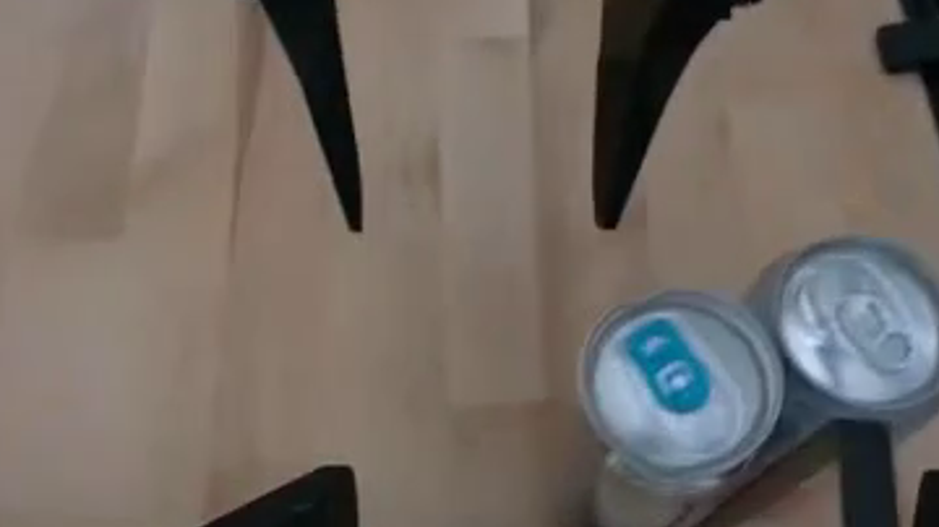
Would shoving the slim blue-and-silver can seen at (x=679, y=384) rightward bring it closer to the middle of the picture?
No
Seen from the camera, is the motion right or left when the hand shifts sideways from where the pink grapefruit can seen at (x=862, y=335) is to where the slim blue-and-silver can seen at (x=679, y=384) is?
Left
